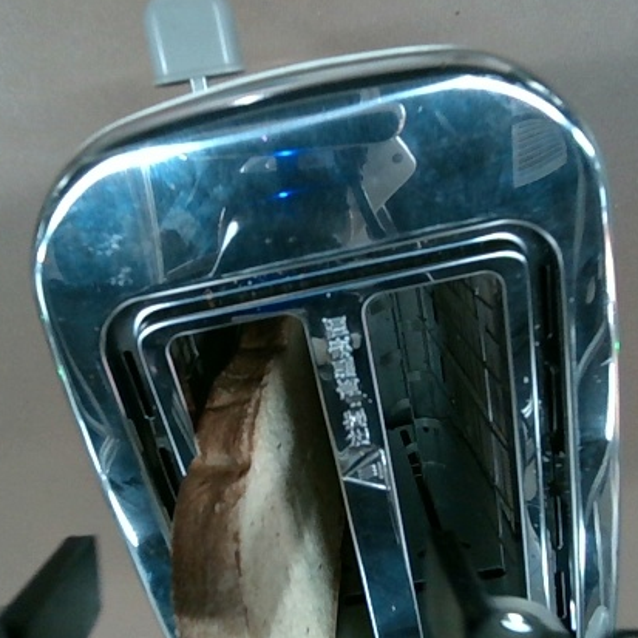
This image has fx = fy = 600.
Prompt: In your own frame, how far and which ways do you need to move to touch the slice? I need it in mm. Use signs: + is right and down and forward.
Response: -1, -15, -10

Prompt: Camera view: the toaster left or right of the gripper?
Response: right

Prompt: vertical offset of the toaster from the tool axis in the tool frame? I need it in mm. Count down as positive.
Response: -92

